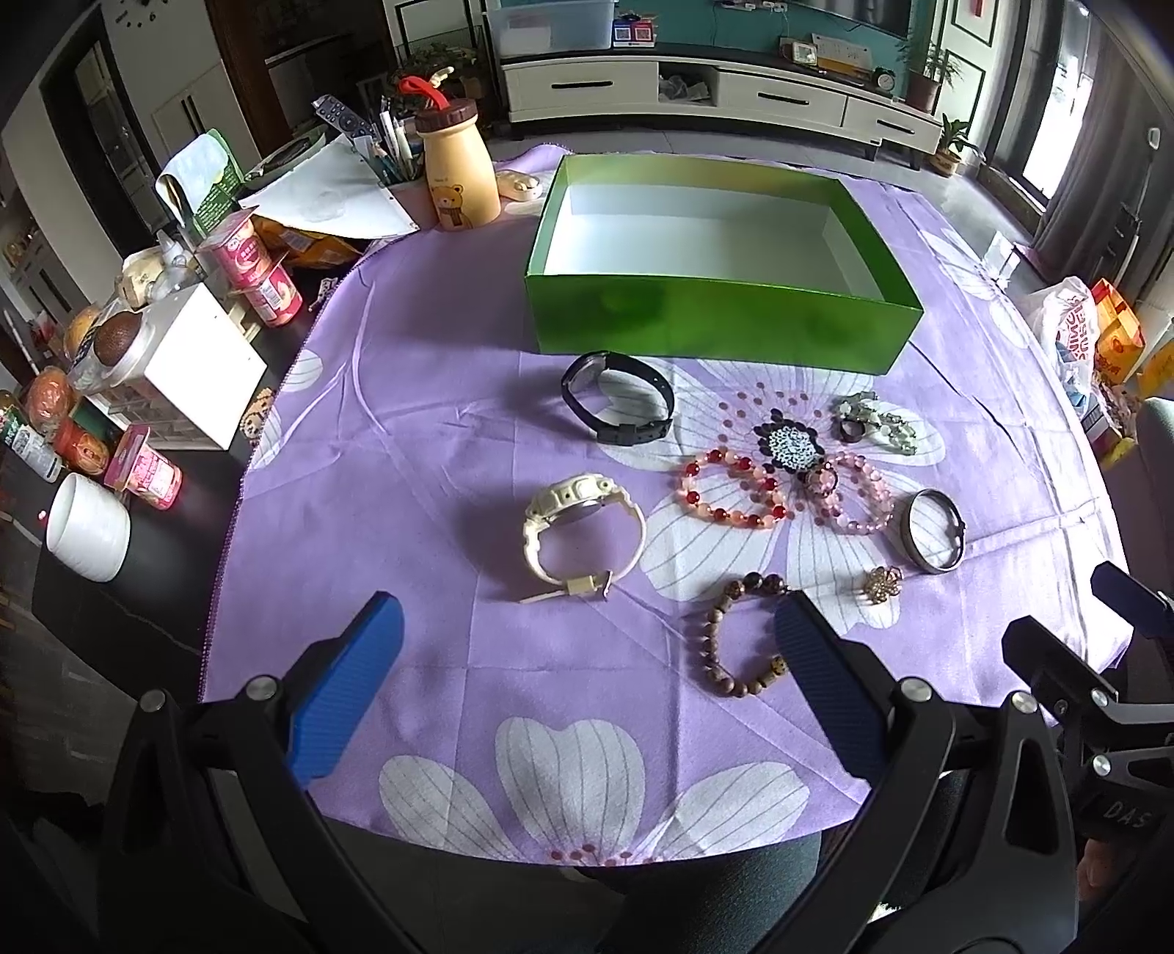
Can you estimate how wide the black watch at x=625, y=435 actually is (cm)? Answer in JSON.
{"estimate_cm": 7}
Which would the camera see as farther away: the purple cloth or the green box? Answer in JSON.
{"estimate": "green box"}
